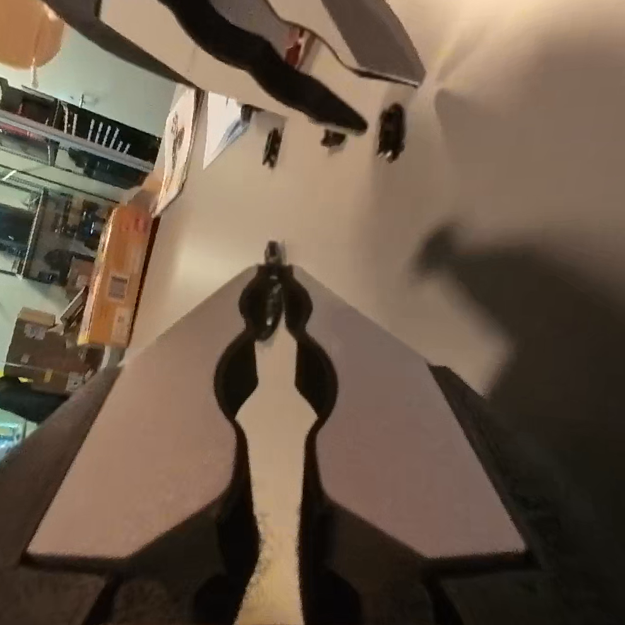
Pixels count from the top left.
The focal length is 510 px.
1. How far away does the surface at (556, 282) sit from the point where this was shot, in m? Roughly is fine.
~0.12 m
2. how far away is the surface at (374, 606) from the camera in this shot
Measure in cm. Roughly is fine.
~6 cm
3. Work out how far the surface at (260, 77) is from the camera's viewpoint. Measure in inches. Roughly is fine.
~7 in
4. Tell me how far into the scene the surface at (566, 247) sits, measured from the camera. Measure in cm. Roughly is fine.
~12 cm
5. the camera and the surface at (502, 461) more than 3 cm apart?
yes
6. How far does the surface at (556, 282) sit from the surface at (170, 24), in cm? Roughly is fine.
~14 cm
